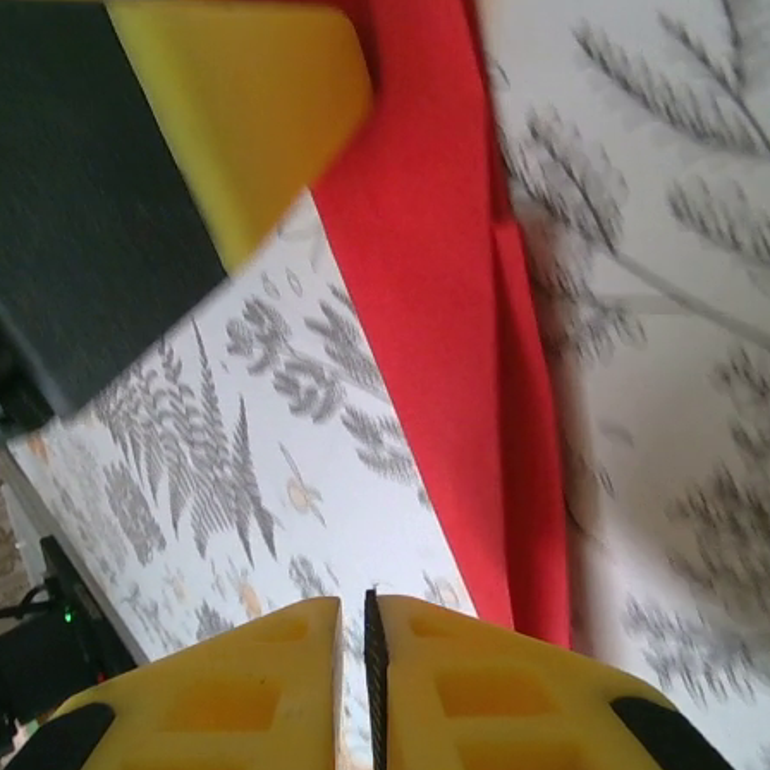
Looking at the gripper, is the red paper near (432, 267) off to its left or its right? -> Right.
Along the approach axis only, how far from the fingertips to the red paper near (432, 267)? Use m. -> Approx. 0.033 m.
